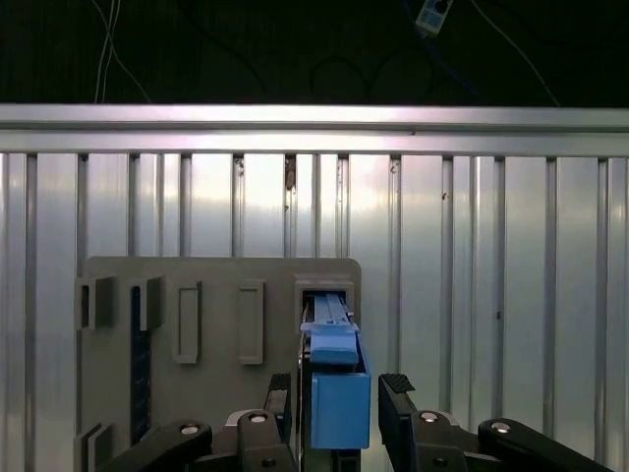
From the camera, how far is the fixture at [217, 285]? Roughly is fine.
around 11 inches
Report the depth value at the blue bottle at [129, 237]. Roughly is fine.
I don't see a blue bottle.
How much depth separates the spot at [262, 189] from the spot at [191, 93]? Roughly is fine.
around 33 inches
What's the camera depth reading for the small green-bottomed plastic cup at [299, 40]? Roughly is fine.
I can't see the small green-bottomed plastic cup here.
